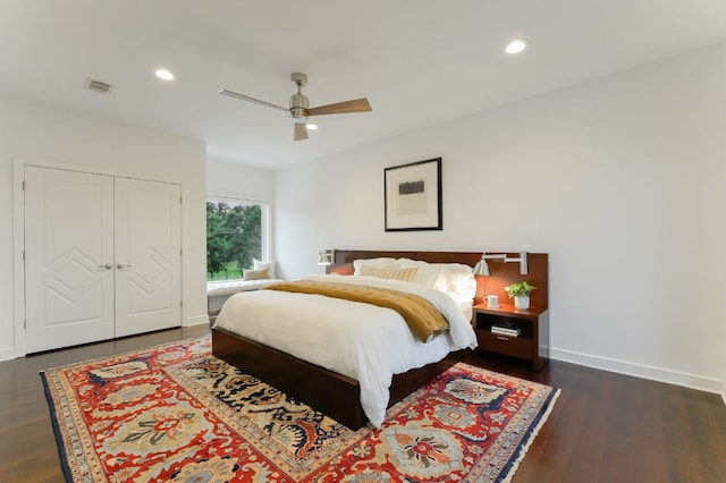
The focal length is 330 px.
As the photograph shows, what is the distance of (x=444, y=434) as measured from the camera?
199 cm

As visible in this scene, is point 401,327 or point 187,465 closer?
point 187,465

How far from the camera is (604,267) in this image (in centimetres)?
301

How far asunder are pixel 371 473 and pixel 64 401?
2353mm

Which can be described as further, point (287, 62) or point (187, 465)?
point (287, 62)

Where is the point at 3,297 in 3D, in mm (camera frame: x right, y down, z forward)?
(-3699, 578, 3355)

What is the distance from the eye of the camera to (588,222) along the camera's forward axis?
10.1ft

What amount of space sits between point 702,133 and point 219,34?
12.5 ft

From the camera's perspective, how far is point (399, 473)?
1.66 metres

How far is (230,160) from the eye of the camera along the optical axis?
586 centimetres

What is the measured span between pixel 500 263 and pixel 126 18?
12.5 ft

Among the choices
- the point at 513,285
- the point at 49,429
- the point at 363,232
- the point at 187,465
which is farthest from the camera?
the point at 363,232

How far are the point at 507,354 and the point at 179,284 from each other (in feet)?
14.1

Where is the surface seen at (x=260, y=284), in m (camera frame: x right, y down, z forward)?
(-1.82, 0.76, 5.79)

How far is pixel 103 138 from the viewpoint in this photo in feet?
13.0

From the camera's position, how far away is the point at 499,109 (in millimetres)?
3627

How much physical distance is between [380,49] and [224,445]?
2.93 m

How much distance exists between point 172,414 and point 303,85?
285 centimetres

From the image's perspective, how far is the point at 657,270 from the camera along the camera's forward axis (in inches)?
108

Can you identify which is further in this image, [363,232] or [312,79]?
[363,232]

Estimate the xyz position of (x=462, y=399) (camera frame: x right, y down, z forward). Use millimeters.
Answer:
(745, 1187, 2443)

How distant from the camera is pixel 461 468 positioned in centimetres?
170

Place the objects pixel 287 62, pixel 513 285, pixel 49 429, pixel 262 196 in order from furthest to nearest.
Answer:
pixel 262 196
pixel 513 285
pixel 287 62
pixel 49 429
